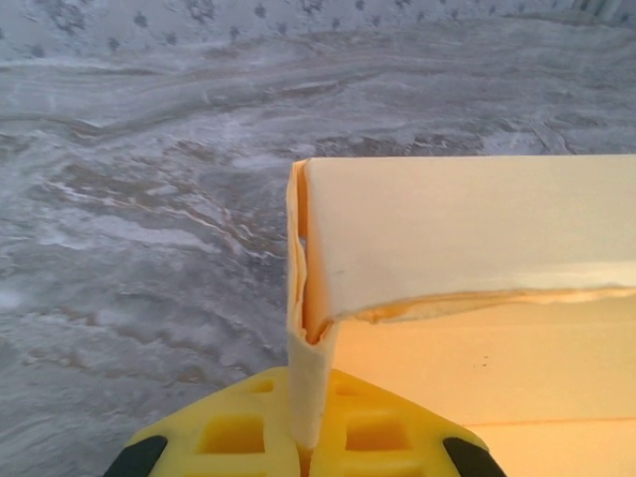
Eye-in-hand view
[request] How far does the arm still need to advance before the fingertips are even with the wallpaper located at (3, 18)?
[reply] Looks like 309 mm.
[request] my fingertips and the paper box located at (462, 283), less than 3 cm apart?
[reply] no
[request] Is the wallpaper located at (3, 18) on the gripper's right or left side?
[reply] From what I can see, left.
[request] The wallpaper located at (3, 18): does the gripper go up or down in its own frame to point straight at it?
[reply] Shift up.
